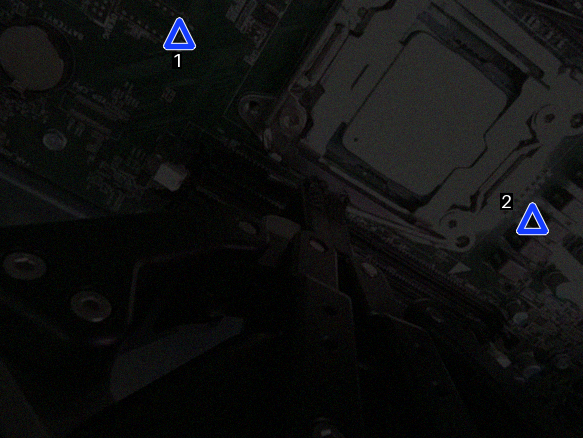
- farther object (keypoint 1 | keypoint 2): Keypoint 2.
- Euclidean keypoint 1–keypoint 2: 14.1 cm.
